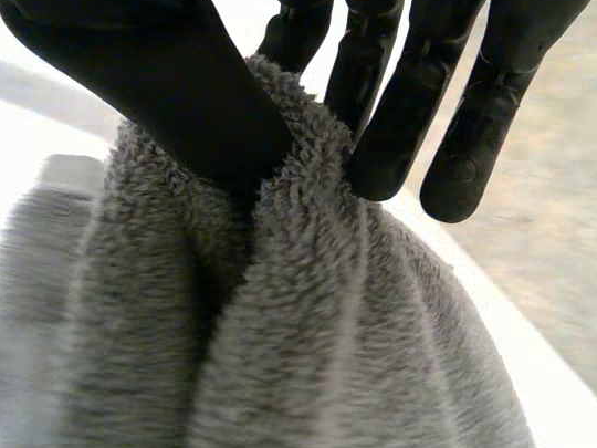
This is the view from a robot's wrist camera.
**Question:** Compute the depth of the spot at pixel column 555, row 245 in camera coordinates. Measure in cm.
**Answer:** Depth: 57.7cm.

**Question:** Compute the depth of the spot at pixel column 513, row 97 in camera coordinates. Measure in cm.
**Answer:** Depth: 11.4cm.

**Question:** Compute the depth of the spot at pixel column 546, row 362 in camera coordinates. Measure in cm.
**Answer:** Depth: 50.2cm.

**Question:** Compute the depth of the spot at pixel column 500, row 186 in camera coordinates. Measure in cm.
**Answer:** Depth: 65.2cm.

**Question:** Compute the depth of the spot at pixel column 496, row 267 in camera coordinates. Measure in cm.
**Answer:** Depth: 63.1cm.

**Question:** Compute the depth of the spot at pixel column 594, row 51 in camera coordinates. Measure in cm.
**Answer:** Depth: 58.8cm.

